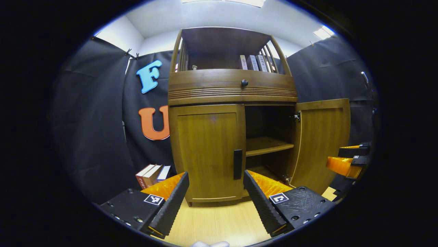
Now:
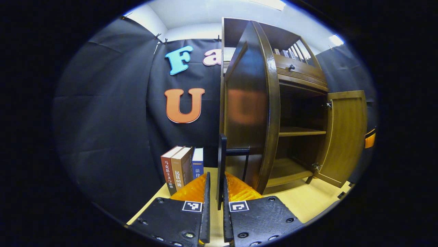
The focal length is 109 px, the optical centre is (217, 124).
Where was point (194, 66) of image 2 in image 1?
[164, 82]
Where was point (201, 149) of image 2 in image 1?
[168, 167]
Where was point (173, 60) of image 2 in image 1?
[143, 77]
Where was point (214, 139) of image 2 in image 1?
hidden
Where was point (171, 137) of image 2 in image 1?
[149, 153]
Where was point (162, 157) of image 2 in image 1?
[136, 175]
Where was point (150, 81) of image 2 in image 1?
[125, 101]
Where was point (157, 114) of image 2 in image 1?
[134, 132]
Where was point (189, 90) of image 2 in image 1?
[160, 108]
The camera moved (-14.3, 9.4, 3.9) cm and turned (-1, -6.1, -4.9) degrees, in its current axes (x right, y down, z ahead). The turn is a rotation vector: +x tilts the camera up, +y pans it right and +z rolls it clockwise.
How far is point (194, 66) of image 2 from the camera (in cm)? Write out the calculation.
Same point in image 1: (164, 82)
Lens distortion: too large to triangulate
Depth by eye ~ 75.0 cm
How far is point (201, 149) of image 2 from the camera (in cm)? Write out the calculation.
Same point in image 1: (168, 167)
Lens distortion: too large to triangulate
Depth by eye ~ 45.4 cm
